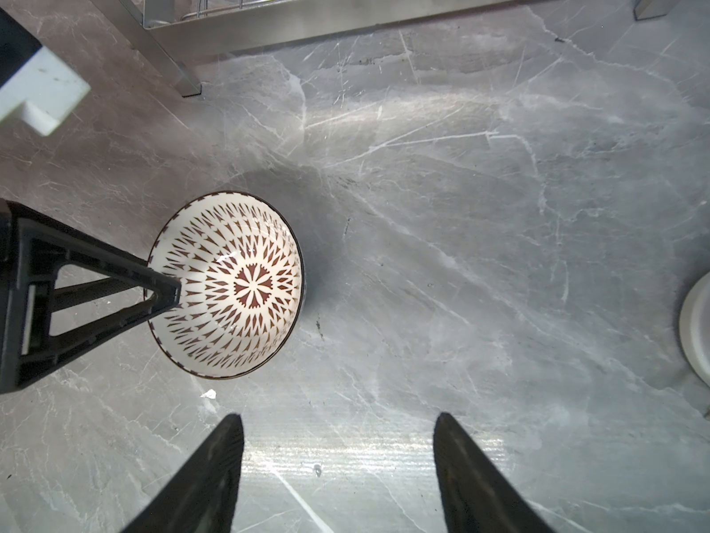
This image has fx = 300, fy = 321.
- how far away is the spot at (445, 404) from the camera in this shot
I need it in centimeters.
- approx. 22.1 cm
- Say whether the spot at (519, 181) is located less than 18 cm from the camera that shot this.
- nope
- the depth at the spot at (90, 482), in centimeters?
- approx. 24.6 cm
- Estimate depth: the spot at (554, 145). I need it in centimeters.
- approx. 23.1 cm
